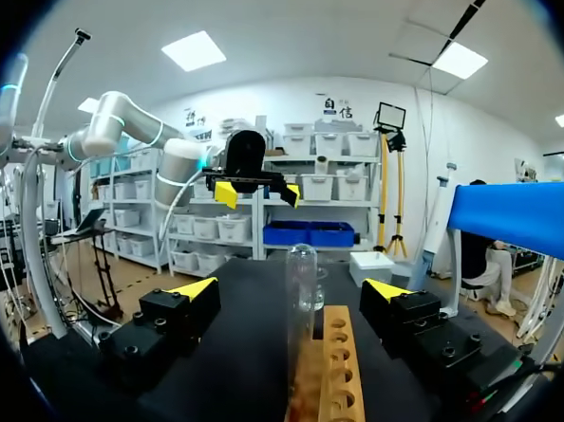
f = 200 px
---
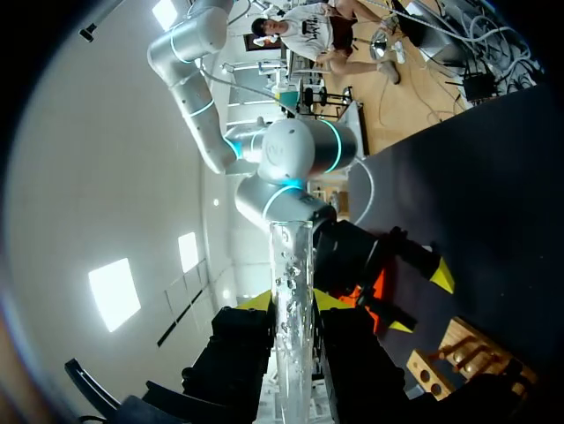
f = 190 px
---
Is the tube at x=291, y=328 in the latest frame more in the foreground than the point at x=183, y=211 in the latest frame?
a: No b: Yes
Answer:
b
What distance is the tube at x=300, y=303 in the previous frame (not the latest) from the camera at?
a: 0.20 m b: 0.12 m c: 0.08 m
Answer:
b
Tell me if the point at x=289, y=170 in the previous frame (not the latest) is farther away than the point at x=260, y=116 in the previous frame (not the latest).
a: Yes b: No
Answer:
a
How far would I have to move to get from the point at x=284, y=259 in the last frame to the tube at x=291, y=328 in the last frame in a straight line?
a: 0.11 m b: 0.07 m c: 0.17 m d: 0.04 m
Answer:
d
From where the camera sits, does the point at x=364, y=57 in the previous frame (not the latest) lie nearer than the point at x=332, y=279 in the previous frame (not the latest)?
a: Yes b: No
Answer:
b
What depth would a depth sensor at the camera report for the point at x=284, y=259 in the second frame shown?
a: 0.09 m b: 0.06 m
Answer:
a
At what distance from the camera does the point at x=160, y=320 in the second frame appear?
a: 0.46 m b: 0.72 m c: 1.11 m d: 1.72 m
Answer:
d
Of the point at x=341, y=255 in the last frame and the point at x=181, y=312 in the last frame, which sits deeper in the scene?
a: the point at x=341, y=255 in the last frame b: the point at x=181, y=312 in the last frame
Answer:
b
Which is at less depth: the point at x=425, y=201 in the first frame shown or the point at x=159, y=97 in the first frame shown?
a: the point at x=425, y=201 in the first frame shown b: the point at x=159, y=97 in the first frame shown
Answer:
a
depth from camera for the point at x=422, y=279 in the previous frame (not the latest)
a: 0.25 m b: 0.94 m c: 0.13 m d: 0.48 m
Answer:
a
